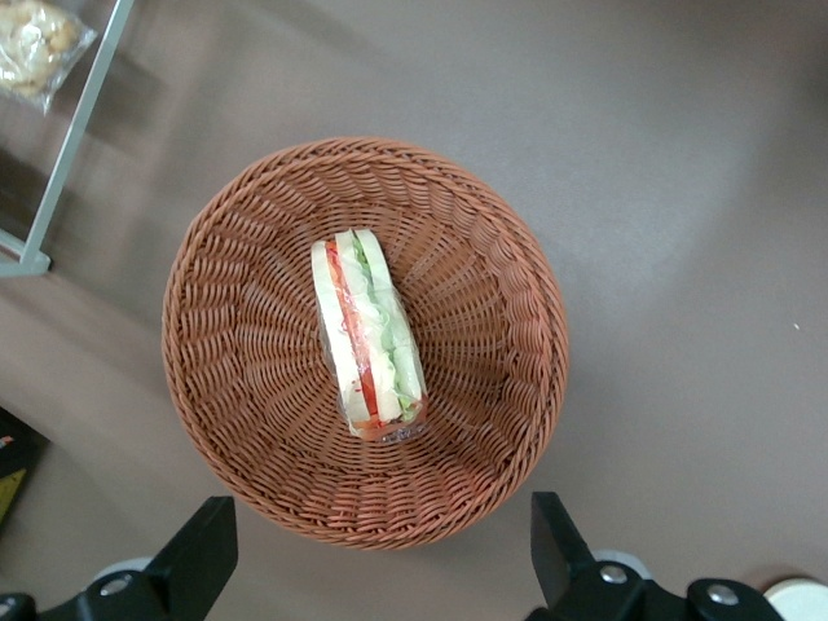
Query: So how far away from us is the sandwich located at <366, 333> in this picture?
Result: 30.6 centimeters.
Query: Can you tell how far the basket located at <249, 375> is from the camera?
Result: 41.4 centimeters.
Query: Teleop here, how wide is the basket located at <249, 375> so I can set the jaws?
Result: 29.2 centimeters.
